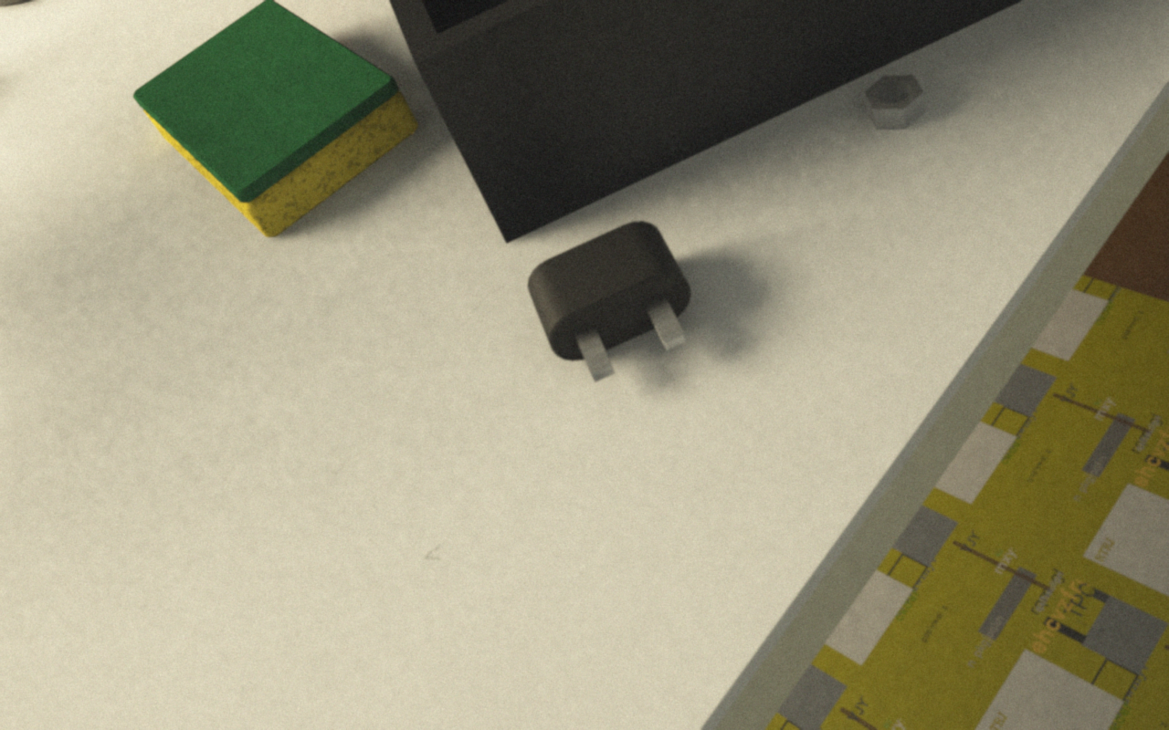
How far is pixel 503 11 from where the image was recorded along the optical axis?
1.063 feet

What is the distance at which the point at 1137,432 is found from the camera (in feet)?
4.236

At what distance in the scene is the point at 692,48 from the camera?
0.346 metres

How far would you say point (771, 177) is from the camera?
0.357 metres

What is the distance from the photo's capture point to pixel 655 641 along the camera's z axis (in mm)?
270

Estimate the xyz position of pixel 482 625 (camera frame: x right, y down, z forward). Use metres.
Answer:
(-0.026, 0.067, 0.288)

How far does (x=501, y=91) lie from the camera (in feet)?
1.102

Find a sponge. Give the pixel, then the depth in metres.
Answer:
[277, 114], 0.423 metres

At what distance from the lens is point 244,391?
37.0 centimetres

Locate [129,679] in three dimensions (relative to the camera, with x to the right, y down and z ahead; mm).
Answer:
(-126, 87, 311)

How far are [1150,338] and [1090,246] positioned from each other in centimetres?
116.3

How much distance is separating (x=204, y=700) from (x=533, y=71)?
0.656 ft

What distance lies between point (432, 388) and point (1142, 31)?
24.6 cm

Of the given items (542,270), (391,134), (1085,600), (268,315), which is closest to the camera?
(542,270)

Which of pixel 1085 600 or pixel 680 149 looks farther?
pixel 1085 600

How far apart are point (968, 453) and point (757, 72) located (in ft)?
3.533

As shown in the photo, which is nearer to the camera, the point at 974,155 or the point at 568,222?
the point at 974,155

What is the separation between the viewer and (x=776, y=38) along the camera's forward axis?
0.353 meters
